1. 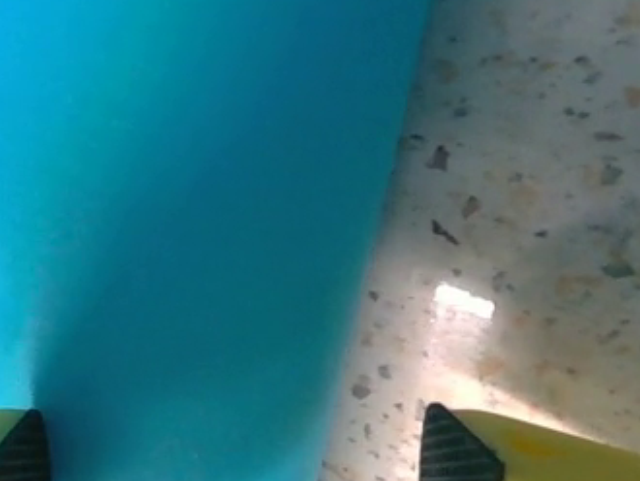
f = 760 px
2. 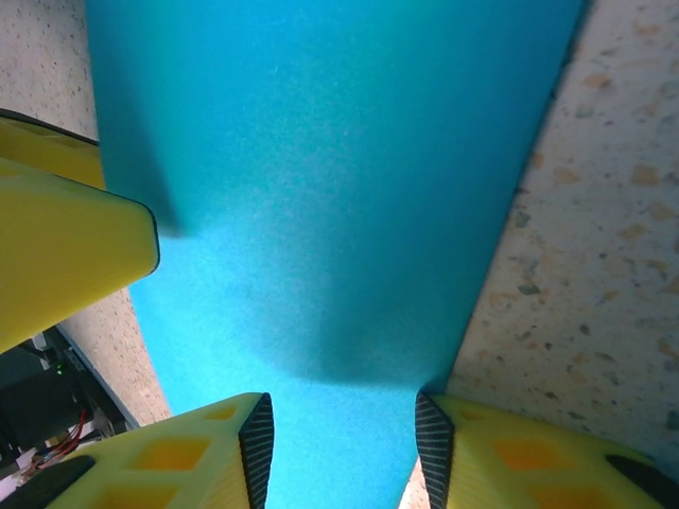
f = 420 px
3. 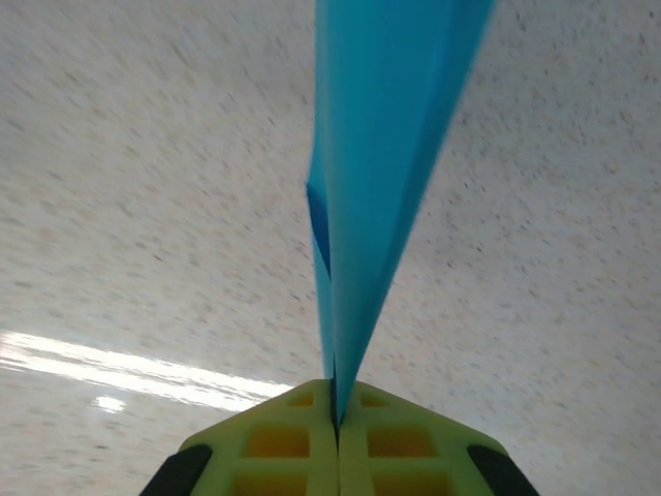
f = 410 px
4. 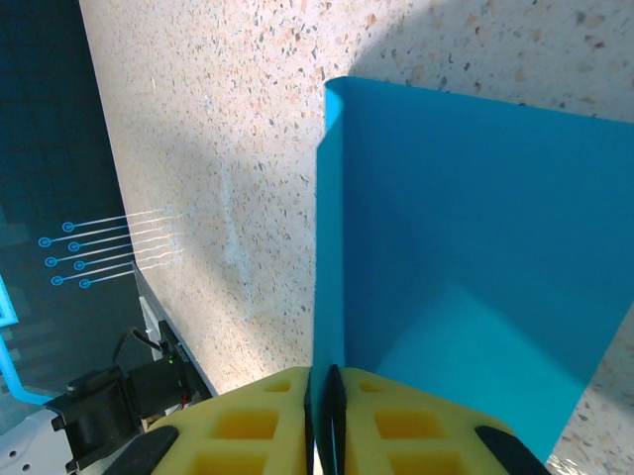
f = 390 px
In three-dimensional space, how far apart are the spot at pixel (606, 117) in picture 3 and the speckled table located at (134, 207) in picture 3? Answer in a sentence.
The spot at pixel (606, 117) in picture 3 and the speckled table located at (134, 207) in picture 3 are 0.309 metres apart.

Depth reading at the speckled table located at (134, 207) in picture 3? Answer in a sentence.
Measured from the camera, the speckled table located at (134, 207) in picture 3 is 0.236 metres away.

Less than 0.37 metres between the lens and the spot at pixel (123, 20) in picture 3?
Yes.

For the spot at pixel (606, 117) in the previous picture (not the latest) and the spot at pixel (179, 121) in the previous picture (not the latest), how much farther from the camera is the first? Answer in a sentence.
The depth of the spot at pixel (606, 117) in the previous picture (not the latest) exceeds that of the spot at pixel (179, 121) in the previous picture (not the latest) by 0.035 metres.

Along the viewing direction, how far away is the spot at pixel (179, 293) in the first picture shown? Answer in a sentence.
The spot at pixel (179, 293) in the first picture shown appears at a camera distance of 0.098 metres.

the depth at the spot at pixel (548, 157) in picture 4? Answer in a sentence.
Relative to the camera, the spot at pixel (548, 157) in picture 4 sits at a depth of 0.083 metres.

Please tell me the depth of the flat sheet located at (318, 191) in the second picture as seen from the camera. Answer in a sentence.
The distance between the lens and the flat sheet located at (318, 191) in the second picture is 0.087 metres.

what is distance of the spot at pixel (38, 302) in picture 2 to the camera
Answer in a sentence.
Judging by eye, the spot at pixel (38, 302) in picture 2 is 0.073 metres from the camera.

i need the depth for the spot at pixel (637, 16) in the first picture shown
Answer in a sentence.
Seen from the camera, the spot at pixel (637, 16) in the first picture shown lies at a depth of 0.083 metres.

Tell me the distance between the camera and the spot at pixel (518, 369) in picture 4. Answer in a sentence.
The spot at pixel (518, 369) in picture 4 has a depth from the camera of 0.100 metres.

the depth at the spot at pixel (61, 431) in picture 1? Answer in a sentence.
The camera is separated from the spot at pixel (61, 431) in picture 1 by 0.107 metres.

